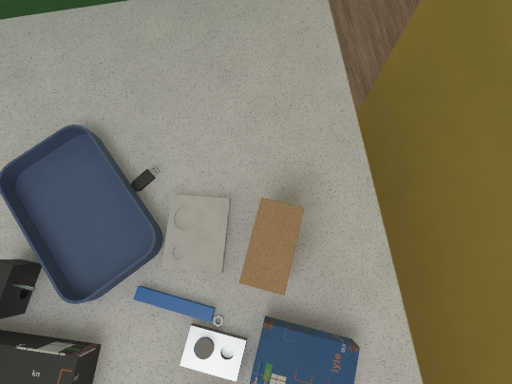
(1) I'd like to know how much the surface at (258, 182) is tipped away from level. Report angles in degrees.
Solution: 0
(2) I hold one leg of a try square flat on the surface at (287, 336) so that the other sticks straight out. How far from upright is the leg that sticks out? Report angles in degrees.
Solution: 0
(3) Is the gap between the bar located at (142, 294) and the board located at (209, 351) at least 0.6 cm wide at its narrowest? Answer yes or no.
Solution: yes
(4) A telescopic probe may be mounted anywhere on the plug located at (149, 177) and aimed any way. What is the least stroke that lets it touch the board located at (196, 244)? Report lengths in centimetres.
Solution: 4.0
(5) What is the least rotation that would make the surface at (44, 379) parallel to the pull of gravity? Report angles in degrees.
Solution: 90
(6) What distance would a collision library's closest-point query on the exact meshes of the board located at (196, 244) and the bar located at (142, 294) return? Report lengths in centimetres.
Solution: 3.1
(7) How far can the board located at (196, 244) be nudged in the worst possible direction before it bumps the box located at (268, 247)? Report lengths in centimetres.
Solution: 3.5
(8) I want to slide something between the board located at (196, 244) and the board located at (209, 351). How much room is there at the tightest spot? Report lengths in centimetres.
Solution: 6.9
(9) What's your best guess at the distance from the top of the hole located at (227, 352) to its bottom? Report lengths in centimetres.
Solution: 1.0
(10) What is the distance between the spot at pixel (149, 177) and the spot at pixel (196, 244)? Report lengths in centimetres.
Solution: 12.4
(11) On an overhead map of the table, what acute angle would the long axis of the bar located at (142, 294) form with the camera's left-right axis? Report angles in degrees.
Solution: 16
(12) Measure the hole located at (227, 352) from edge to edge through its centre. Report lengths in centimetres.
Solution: 1.8
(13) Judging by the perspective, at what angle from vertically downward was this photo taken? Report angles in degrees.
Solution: 11
